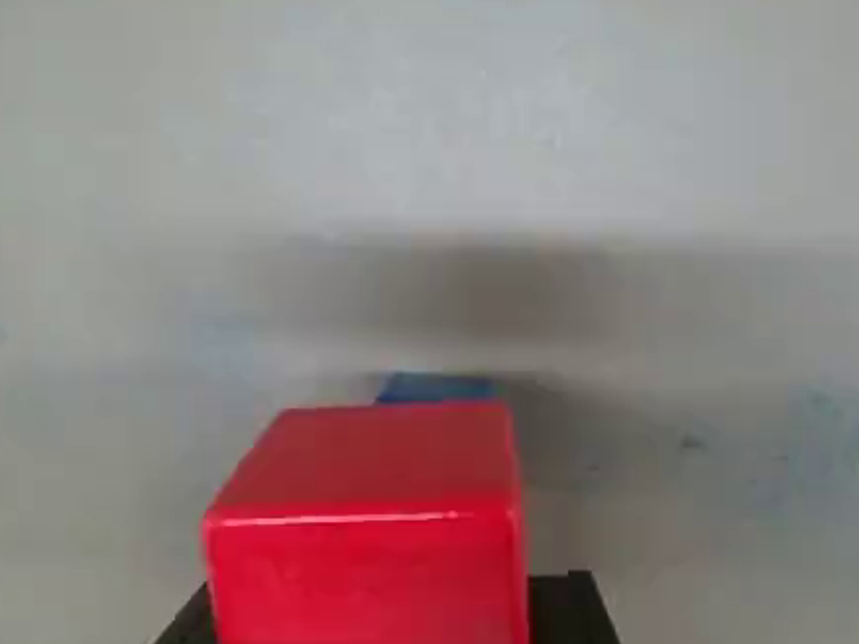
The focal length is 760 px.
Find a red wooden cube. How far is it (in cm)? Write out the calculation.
Pixel: (368, 570)
Edges: (211, 604), (528, 576)
Size in the image = √((528 - 211)² + (604 - 576)²) = 318 px
Real size ≈ 4.7 cm
Distance = focal length × real size / size in the image = 760 × 4.7 / 318 = 11.2 cm
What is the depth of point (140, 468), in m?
0.253
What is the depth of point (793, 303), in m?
0.231
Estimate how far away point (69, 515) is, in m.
0.257
